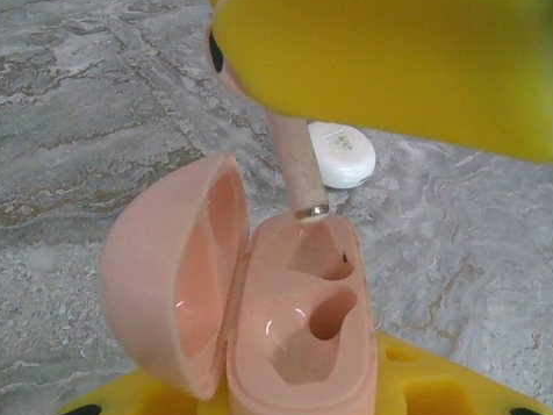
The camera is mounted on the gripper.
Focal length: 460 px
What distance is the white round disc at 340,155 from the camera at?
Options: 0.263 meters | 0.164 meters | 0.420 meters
0.263 meters
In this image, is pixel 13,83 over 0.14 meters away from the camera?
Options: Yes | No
Yes
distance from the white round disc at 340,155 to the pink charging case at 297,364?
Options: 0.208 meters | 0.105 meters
0.208 meters
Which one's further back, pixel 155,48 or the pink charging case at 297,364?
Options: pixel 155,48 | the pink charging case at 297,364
pixel 155,48
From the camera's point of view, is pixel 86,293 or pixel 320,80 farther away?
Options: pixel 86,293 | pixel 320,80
pixel 86,293
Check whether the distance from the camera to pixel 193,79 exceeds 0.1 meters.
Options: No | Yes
Yes
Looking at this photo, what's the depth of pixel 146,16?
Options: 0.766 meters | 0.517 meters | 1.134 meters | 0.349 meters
0.349 meters
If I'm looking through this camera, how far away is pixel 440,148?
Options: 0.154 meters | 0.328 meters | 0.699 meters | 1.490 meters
0.328 meters
